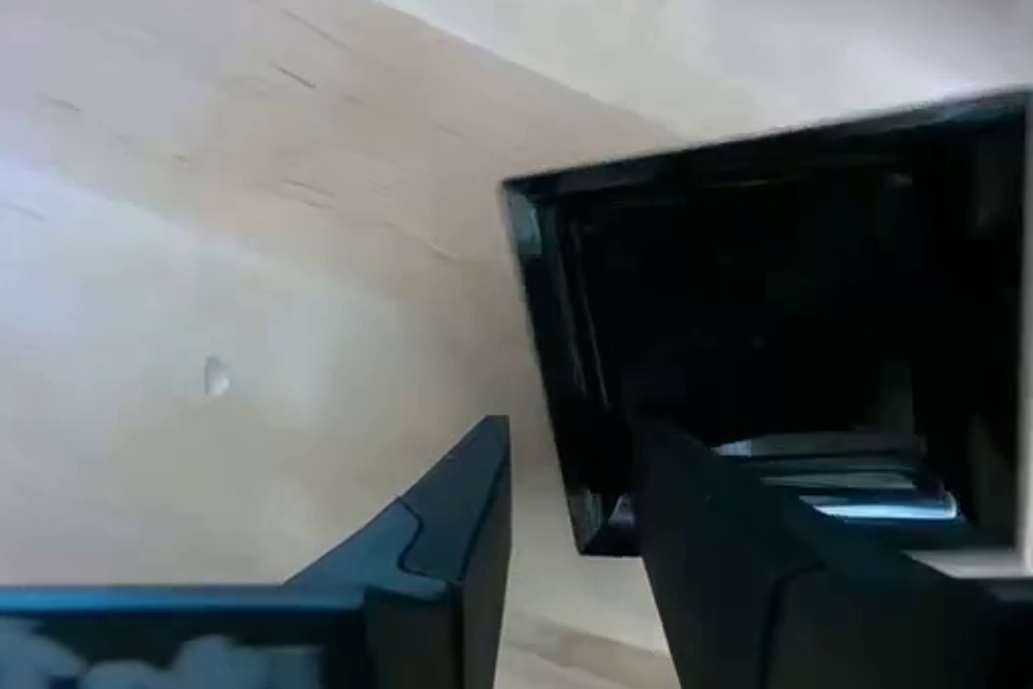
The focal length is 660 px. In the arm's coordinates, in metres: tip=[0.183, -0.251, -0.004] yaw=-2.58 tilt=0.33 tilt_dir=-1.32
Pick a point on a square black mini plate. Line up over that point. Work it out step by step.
Square black mini plate: at (790, 325)
Going straight down, the gripper lands at: (586, 449)
Gap right in the image: about 0.035 m
Gap up in the image: about 0.020 m
Image right, in the arm's axes = (cos(yaw), sin(yaw)) = (cos(-2.58), sin(-2.58)) = (-0.846, -0.533)
Image up, in the arm's axes = (-sin(yaw), cos(yaw)) = (0.533, -0.846)
Move = gap right * image right + gap up * image up = 0.035 * (-0.846, -0.533) + 0.020 * (0.533, -0.846) = (-0.019, -0.036) m
New position = tip + move = (0.183, -0.251) + (-0.019, -0.036) = (0.164, -0.287) m
Distance to move = sqrt((-0.019)^2 + (-0.036)^2) = 0.041 m
Lined up to begin with (within 0.02 m)? 0.041 >= 0.02, so no
